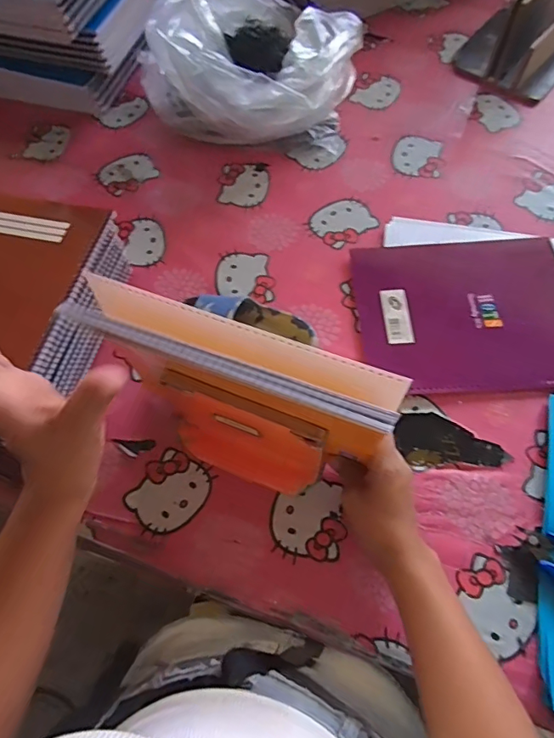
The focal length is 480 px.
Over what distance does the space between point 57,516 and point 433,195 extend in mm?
584

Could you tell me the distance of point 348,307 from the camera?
0.57 metres

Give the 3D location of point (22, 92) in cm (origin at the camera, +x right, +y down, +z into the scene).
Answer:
(-40.0, -43.3, 73.5)

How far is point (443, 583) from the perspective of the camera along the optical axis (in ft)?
1.25

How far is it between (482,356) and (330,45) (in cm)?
41.3

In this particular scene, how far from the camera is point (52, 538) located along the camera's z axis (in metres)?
0.31

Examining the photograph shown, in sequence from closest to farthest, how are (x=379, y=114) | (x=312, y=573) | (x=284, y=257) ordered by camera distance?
(x=312, y=573), (x=284, y=257), (x=379, y=114)

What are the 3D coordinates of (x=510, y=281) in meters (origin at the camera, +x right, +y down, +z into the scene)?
(0.276, -0.104, 0.566)

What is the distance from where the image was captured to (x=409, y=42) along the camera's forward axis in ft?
2.52

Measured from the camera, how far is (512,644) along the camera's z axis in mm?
419

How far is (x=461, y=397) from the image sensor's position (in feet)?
1.68

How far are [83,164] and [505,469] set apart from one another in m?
0.70

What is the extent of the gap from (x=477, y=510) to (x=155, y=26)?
674 mm

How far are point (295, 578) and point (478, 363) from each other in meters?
0.30

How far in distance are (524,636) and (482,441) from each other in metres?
0.17

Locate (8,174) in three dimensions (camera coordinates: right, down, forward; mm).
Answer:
(-401, -290, 701)

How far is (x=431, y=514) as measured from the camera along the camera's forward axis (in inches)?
18.42

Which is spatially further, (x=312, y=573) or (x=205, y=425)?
(x=205, y=425)

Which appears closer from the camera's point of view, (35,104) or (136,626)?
(136,626)

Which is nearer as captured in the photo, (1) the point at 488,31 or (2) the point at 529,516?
(2) the point at 529,516

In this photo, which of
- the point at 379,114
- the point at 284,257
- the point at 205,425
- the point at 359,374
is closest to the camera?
the point at 359,374

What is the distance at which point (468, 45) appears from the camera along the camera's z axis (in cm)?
75.8

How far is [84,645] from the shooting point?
1.483 feet
